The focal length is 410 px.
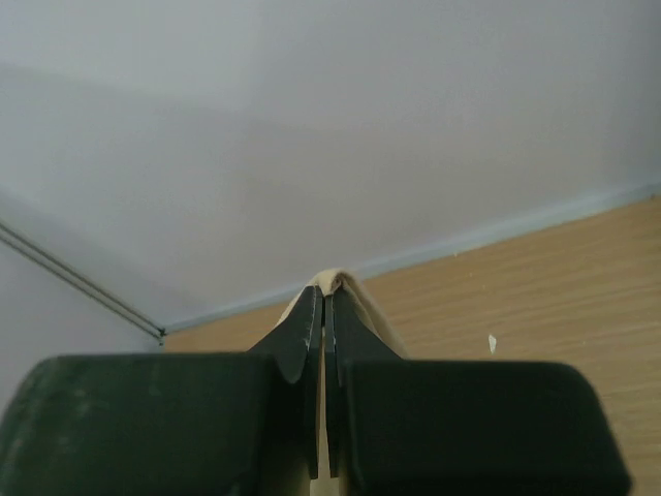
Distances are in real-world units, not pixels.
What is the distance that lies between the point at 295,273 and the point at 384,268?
7.65 inches

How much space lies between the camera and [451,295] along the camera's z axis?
0.666 m

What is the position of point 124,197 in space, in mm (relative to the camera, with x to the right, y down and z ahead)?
(-384, -92, 743)

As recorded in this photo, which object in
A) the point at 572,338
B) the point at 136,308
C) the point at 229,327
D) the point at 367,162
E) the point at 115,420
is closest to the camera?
the point at 115,420

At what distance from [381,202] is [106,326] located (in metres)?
0.770

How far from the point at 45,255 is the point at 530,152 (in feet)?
3.279

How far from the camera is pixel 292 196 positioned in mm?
704

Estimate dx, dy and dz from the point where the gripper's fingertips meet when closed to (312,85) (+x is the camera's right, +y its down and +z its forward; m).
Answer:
(-0.024, -0.240, 0.403)

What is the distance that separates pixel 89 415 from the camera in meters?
0.032

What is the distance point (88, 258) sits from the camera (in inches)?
35.58

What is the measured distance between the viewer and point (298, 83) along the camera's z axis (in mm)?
551

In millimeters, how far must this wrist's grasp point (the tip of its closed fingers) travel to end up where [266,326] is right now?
735

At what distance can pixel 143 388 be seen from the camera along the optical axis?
3.3 cm

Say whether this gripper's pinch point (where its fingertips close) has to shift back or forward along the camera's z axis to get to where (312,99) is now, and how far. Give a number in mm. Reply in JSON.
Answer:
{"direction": "forward", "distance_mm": 418}

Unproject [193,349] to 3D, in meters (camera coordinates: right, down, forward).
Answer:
(-0.322, 0.237, 0.937)

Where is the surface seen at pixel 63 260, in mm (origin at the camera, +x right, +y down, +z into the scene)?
(-615, 30, 918)

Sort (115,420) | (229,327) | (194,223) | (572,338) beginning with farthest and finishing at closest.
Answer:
(229,327)
(194,223)
(572,338)
(115,420)

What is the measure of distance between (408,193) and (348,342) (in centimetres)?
61.1

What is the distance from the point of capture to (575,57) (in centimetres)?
49.7

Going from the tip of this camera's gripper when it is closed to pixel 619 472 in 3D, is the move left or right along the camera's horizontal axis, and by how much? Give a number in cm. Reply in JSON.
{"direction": "right", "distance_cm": 2.4}

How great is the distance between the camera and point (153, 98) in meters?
0.585

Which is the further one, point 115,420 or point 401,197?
point 401,197

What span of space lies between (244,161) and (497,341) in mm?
476

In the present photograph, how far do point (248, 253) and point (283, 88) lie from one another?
372mm

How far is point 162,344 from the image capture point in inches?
40.89

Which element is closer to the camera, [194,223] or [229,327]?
[194,223]

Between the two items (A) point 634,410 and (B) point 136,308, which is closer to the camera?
(A) point 634,410
